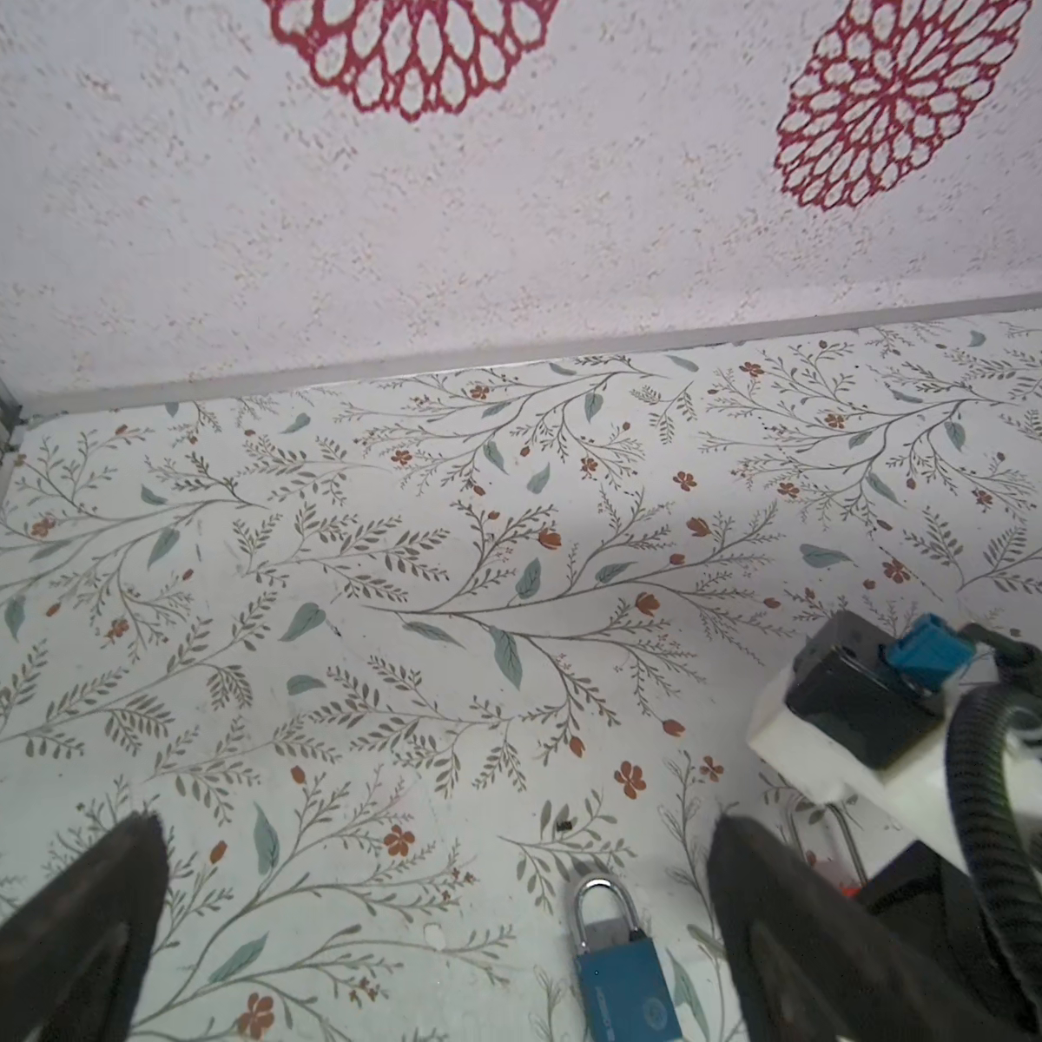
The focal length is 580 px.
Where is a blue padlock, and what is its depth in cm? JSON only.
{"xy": [622, 982], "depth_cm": 25.8}
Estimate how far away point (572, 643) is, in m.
0.362
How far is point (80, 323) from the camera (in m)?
0.476
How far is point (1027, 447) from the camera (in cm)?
45.2
